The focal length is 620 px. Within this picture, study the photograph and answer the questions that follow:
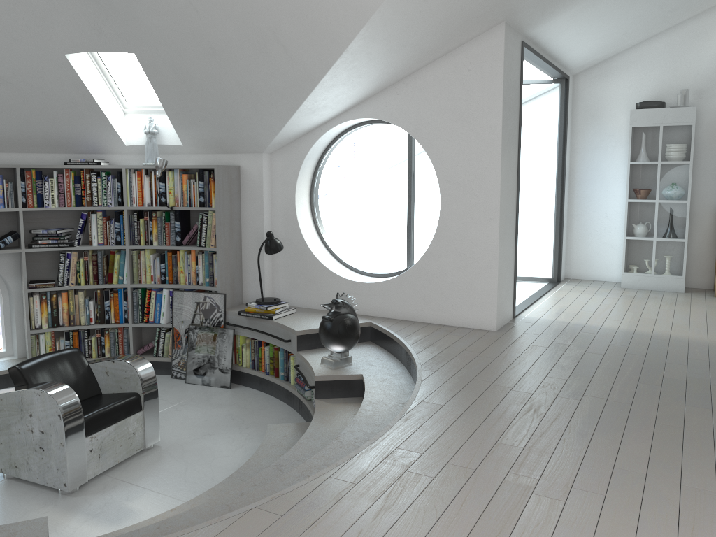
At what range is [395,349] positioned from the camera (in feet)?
16.2

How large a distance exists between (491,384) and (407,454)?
1115 mm

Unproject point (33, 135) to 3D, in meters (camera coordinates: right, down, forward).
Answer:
(-3.01, -1.06, 5.75)

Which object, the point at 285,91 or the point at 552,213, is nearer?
the point at 285,91

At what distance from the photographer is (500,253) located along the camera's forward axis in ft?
16.6

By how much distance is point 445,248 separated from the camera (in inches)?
206

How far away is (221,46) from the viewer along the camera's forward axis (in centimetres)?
454

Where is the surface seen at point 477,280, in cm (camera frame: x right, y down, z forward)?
(99, 25, 511)

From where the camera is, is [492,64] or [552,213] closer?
[492,64]

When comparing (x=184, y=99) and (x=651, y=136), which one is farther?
(x=651, y=136)

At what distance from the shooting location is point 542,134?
92.9 feet

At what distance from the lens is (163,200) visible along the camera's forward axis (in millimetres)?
5938

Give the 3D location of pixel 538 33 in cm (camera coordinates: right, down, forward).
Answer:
(156, -188, 537)

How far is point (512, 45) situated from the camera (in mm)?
5026

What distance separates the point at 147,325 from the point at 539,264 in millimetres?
24798

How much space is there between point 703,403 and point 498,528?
1.89 meters

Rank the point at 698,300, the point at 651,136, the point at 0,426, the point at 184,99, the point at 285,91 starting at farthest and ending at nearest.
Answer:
1. the point at 651,136
2. the point at 698,300
3. the point at 184,99
4. the point at 285,91
5. the point at 0,426

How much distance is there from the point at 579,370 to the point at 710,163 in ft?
13.4

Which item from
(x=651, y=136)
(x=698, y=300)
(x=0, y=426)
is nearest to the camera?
(x=0, y=426)

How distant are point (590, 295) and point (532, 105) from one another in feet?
76.9

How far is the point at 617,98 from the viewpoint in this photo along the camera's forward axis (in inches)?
284

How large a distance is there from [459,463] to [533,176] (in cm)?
2722

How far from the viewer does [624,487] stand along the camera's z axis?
2547 mm
